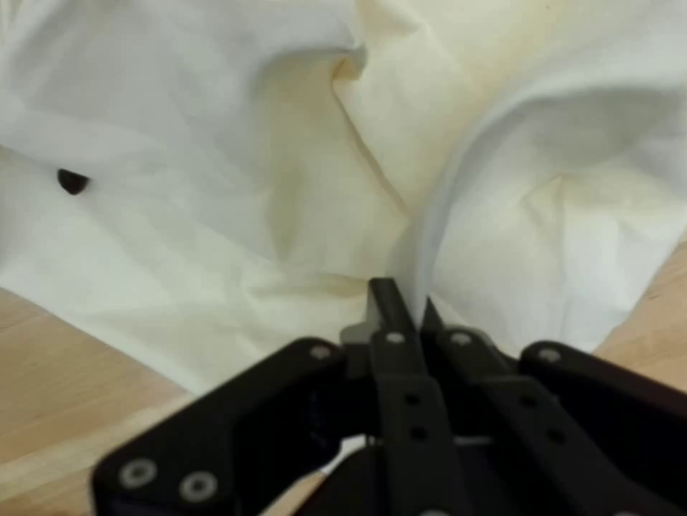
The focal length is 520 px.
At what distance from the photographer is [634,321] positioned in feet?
1.018

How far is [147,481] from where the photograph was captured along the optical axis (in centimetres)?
7.9

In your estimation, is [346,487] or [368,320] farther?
[368,320]

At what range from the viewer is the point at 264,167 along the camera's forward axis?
21.4 centimetres

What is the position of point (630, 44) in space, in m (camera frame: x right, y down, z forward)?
(0.090, -0.067, 0.173)

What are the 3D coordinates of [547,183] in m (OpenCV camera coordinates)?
(0.076, -0.028, 0.203)

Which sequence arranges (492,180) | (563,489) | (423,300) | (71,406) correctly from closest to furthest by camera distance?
(563,489) < (423,300) < (492,180) < (71,406)

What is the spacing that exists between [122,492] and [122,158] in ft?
0.538

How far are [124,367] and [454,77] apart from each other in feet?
0.727

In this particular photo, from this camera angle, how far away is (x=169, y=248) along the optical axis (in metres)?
0.246

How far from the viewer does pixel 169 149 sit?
0.207 meters

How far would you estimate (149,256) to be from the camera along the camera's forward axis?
24.7 centimetres

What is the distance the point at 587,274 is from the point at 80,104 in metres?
0.210

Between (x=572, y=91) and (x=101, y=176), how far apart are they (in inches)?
7.13

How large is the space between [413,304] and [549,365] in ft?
0.139

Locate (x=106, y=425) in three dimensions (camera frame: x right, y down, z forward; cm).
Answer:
(-14.0, 9.9, 30.2)

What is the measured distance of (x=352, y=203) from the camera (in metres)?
0.224

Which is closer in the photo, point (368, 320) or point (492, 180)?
point (368, 320)

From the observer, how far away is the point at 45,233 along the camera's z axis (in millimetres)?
238

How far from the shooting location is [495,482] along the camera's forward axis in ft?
0.286

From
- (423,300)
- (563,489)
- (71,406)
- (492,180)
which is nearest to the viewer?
(563,489)

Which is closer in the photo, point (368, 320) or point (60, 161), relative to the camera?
point (368, 320)

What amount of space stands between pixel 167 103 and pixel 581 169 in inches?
6.25
